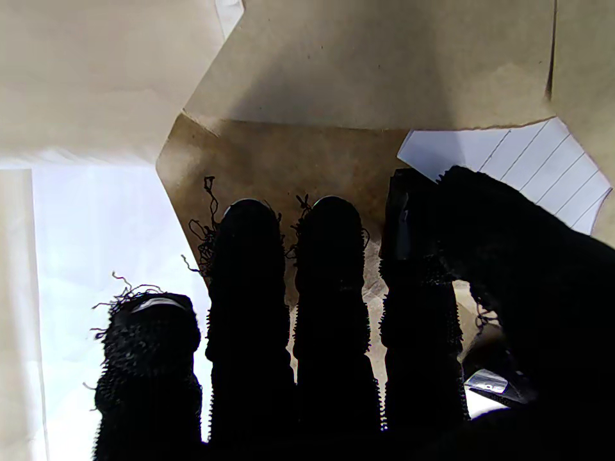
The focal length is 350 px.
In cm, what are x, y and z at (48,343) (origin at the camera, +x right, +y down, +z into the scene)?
(-31.7, 13.9, 44.5)

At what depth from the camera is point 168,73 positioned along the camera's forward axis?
0.431m

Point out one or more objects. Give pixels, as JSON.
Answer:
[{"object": "letter", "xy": [532, 161]}]

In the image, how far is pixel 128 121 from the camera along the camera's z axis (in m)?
0.428

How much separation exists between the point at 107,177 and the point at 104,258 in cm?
10.1

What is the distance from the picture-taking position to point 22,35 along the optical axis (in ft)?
1.276

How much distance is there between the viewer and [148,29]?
1.371 feet

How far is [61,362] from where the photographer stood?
0.453m

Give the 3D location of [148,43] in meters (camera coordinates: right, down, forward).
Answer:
(-0.185, -0.220, 0.420)

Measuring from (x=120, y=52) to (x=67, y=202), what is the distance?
0.185 meters

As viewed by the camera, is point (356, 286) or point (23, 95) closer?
point (356, 286)

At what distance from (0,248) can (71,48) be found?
241 millimetres

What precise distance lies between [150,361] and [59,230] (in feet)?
1.389

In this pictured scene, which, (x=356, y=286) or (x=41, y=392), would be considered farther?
(x=41, y=392)

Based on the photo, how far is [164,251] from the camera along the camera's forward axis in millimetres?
466

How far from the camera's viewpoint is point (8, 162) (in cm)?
40.5

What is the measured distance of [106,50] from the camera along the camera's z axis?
1.348ft
